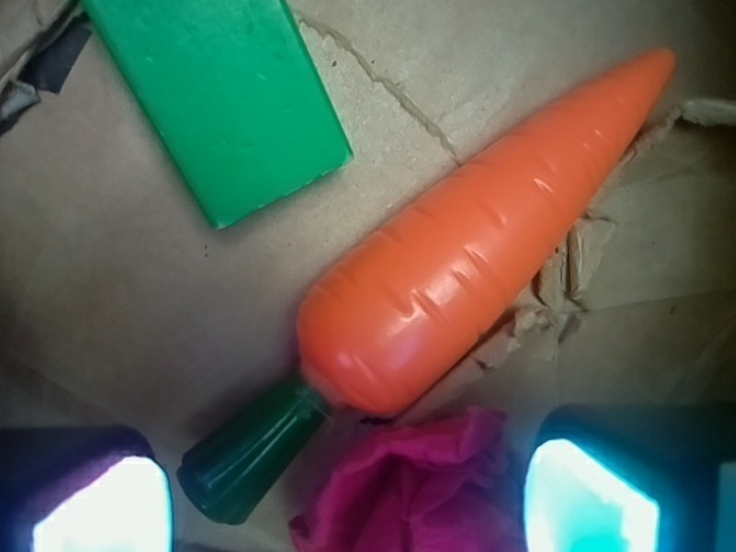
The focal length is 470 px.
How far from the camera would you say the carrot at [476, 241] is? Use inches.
3.4
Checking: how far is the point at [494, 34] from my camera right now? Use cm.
10.0
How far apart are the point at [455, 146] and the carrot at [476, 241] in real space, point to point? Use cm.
2.6
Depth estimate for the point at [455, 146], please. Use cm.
10.2
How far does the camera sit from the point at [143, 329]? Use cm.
9.2
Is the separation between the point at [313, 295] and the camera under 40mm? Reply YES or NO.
NO
